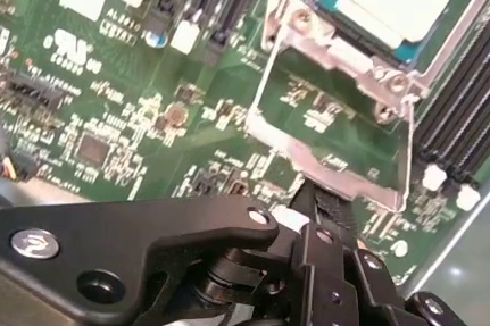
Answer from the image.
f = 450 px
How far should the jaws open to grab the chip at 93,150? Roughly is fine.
The chip at 93,150: about 11mm.
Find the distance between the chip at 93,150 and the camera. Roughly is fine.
Roughly 184mm.
